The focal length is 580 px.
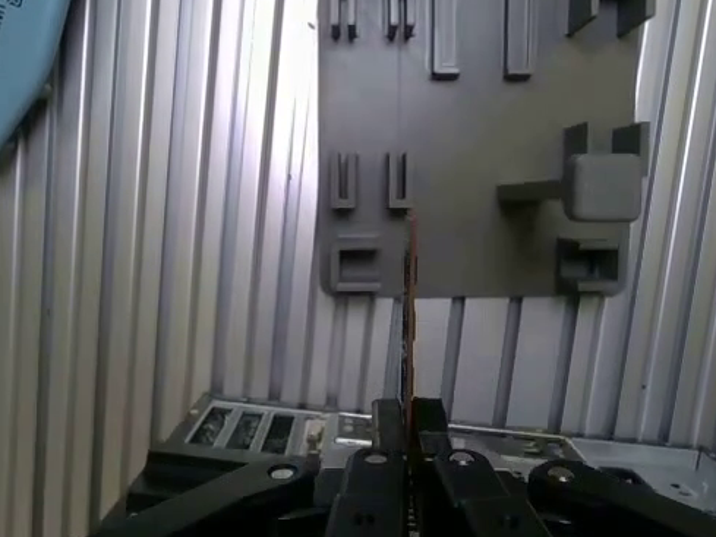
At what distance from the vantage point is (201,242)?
1.263 feet

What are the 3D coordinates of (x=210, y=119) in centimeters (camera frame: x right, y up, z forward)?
(-9.6, 9.7, 37.6)

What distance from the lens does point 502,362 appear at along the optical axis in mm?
399

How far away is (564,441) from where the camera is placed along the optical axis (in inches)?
15.30

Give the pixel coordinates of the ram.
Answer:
[407,297]

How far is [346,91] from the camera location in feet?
1.205

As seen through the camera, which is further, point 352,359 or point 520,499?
point 352,359

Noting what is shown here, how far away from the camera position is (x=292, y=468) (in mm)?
112

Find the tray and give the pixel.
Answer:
(478, 130)

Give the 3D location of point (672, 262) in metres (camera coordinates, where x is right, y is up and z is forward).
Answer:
(0.214, 0.004, 0.390)

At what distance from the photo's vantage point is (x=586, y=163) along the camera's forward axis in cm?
24.2

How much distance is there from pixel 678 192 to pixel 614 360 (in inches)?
4.80

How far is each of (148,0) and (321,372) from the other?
0.266 m

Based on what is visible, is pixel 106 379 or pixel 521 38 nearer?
pixel 521 38

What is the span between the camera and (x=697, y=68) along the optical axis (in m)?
0.377

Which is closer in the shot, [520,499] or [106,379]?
[520,499]

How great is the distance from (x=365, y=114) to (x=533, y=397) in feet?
0.732

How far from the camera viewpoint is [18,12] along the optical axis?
32.9 cm

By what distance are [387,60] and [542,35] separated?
10.0 cm
